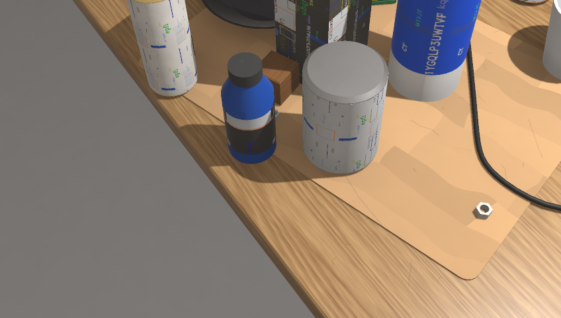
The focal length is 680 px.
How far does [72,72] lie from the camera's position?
1728 mm

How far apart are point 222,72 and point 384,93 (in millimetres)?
216

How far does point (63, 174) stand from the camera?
1538 millimetres

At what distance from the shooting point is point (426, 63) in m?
0.655

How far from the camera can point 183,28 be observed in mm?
650

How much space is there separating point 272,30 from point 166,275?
75.7 cm

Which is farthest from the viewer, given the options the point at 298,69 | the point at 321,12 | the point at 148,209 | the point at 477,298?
the point at 148,209

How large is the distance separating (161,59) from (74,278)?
851 mm

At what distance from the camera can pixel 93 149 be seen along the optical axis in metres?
1.579

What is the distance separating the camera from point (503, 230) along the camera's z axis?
607 mm

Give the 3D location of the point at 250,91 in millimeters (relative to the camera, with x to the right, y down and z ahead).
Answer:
(-26, -59, 587)

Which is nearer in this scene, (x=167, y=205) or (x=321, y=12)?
(x=321, y=12)

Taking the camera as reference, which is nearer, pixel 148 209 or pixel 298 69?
pixel 298 69

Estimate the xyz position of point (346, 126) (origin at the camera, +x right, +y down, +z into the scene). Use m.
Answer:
(0.057, -0.028, 0.586)

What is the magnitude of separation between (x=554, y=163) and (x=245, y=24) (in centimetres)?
35.1

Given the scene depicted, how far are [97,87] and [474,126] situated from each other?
1.219 meters

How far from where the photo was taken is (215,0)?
0.780m

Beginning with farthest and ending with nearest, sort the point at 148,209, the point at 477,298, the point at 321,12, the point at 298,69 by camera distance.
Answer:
1. the point at 148,209
2. the point at 298,69
3. the point at 321,12
4. the point at 477,298

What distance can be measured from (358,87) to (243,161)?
5.91 inches

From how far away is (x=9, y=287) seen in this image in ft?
4.506

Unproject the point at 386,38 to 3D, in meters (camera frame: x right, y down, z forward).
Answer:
(0.119, -0.135, 0.757)

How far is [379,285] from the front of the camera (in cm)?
58.0
